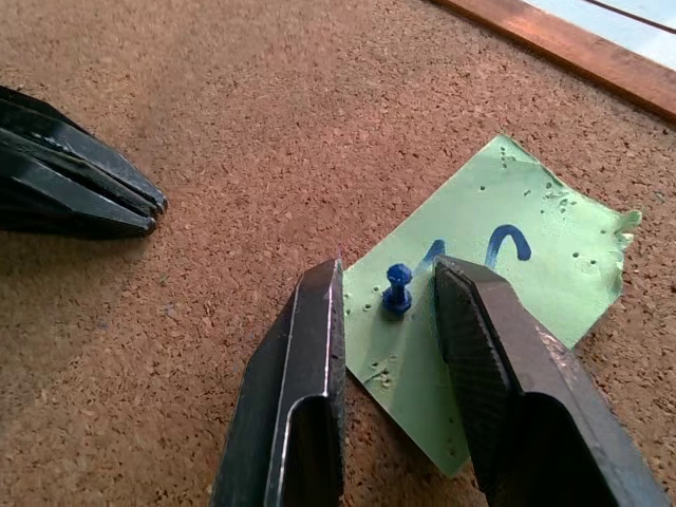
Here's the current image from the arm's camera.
**Which is the closer of the two, the spot at x=40, y=348 or the spot at x=454, y=60?**
The spot at x=40, y=348

**Order the spot at x=304, y=391 and the spot at x=41, y=209 by distance to the camera: which is closest?**
The spot at x=304, y=391

**Where in the image do you see the blue pushpin, and how far from the camera (in centimetres)?**
x=397, y=288, 9.8 cm

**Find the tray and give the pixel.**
The camera can't see the tray from here.

